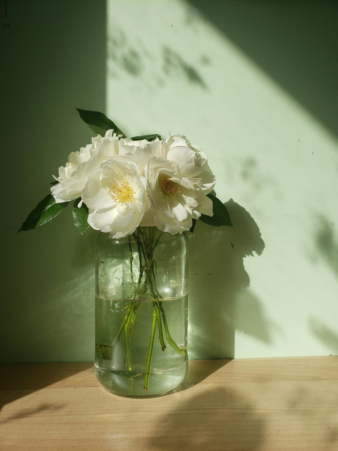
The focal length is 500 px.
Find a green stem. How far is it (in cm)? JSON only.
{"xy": [150, 353], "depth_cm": 48.9}
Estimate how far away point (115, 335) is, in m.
0.500
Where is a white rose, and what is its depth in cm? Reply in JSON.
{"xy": [115, 198], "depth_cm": 44.4}
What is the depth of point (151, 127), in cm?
57.2
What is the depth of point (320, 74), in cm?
59.3
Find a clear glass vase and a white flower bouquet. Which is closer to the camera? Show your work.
Clear glass vase: at (141, 312), depth ≈ 49.5 cm
White flower bouquet: at (136, 204), depth ≈ 43.6 cm
Comparison: 43.6 < 49.5
Closer: white flower bouquet
